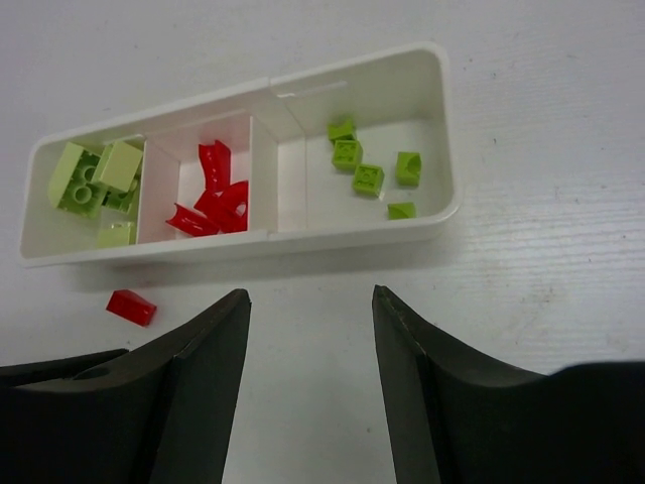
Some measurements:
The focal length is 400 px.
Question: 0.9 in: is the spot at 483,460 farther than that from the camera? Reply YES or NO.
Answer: YES

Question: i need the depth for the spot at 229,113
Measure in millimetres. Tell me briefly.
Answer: In camera coordinates, the spot at 229,113 has a depth of 256 mm.

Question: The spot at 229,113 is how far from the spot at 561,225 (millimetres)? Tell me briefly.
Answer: The spot at 229,113 lies at a distance from the spot at 561,225 of about 210 mm.

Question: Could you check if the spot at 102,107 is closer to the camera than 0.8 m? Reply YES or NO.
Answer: YES

